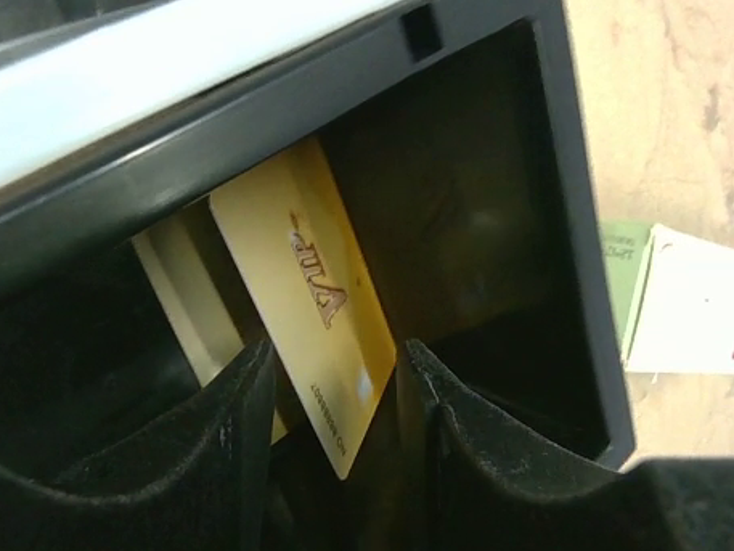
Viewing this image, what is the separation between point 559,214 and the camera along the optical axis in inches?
4.92

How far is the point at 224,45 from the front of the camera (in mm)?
72

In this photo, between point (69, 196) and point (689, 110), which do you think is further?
point (689, 110)

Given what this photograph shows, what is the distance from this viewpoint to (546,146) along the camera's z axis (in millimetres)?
119

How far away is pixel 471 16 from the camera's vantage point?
0.096 metres

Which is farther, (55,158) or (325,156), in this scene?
(325,156)

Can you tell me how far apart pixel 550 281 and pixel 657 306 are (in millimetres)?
131

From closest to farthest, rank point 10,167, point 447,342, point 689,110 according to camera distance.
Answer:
point 10,167
point 447,342
point 689,110

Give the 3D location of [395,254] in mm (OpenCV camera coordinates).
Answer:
(8, -6, 173)

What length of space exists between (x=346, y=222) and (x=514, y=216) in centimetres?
5.7

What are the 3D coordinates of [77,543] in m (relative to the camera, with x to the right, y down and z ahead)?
(-0.021, 0.019, 0.044)

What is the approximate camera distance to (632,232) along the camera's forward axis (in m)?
0.242

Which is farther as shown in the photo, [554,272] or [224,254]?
[224,254]

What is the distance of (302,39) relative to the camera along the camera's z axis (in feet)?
0.260

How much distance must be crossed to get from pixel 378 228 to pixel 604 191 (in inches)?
5.54

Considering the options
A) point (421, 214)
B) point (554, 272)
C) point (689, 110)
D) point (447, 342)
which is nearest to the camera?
point (554, 272)

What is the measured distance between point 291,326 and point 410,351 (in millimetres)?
36

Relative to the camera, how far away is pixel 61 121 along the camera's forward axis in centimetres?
6.3

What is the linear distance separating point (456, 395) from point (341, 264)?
0.252 feet

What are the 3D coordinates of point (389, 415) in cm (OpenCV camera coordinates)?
(0.6, 4.0, 18.1)

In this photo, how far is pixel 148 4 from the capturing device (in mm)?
137

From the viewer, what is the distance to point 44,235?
0.209ft

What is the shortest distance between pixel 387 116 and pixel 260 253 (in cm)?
4.4
